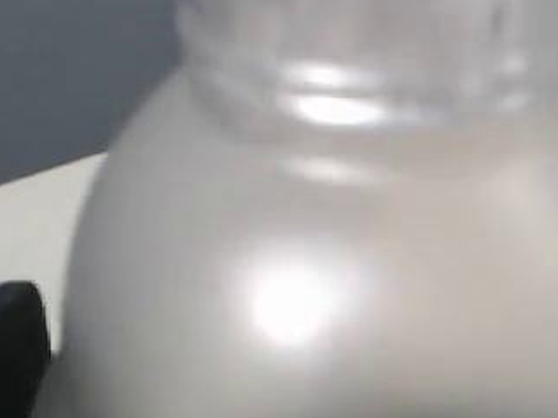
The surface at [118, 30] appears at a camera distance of 81.9 centimeters.
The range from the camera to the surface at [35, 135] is 83.4 centimeters.
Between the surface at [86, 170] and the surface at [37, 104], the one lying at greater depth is the surface at [37, 104].
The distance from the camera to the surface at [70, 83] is 82.4 centimeters.
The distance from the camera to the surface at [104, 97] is 84.4 centimeters.
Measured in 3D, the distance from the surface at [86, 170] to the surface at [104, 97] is 32.4 centimeters.
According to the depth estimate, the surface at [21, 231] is 48.0 centimeters from the camera.
